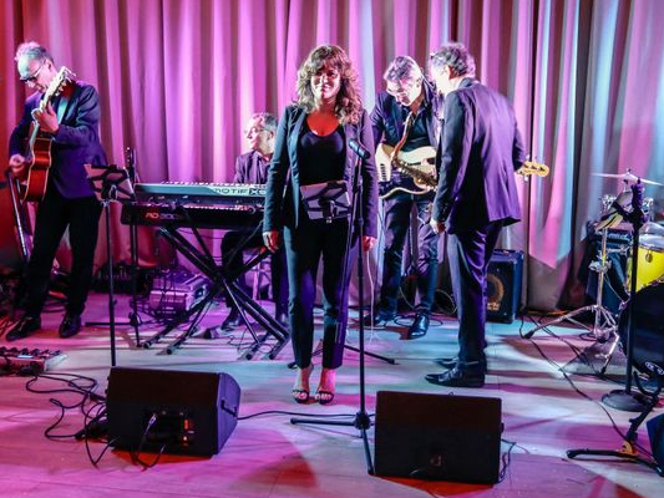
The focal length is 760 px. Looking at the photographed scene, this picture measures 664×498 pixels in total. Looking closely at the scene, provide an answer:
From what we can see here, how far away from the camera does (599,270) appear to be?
4.38 meters

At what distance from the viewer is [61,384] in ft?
12.3

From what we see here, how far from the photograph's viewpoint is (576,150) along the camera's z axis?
5088mm

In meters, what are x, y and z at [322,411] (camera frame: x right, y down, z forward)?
(-0.05, 0.73, 3.43)

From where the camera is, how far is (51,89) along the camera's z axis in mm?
4308

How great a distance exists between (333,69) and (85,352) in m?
2.21

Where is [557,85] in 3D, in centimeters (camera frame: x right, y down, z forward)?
(147, -107, 499)

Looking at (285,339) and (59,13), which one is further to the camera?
(59,13)

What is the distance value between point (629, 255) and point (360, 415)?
216cm

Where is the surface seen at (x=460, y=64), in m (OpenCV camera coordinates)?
(0.60, -0.87, 3.57)

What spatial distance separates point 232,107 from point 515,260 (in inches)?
89.3

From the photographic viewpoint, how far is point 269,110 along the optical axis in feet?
18.1

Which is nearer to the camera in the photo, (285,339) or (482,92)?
(482,92)

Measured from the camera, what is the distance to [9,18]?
219 inches

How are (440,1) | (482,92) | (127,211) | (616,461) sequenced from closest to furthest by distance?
1. (616,461)
2. (482,92)
3. (127,211)
4. (440,1)

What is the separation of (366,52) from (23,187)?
2.41 meters

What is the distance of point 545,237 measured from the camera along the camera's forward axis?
16.8ft

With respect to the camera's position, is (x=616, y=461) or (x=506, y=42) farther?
(x=506, y=42)

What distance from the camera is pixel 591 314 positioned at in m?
5.03

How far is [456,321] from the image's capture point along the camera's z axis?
5.02 metres

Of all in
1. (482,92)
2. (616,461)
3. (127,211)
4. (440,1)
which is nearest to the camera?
(616,461)

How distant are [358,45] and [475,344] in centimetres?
240

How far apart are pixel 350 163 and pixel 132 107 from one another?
2882mm
